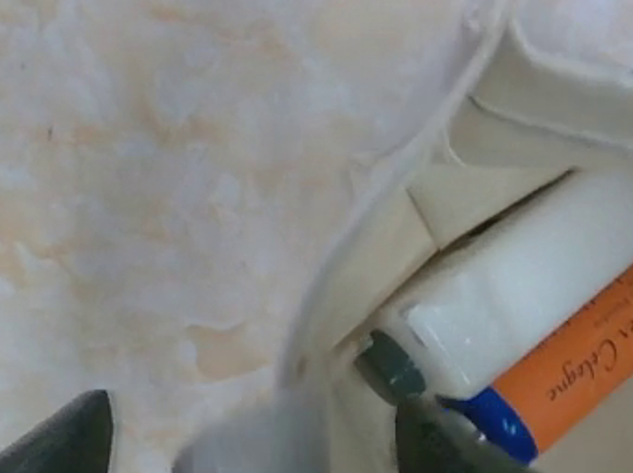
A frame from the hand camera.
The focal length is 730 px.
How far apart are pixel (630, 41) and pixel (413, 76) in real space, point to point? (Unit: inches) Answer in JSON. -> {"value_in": 5}
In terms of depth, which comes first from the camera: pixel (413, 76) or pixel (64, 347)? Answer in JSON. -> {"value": "pixel (64, 347)"}
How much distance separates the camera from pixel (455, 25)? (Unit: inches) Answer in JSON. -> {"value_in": 16}
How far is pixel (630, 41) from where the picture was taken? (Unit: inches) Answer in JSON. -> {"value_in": 17}
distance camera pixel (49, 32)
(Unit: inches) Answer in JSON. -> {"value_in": 14}
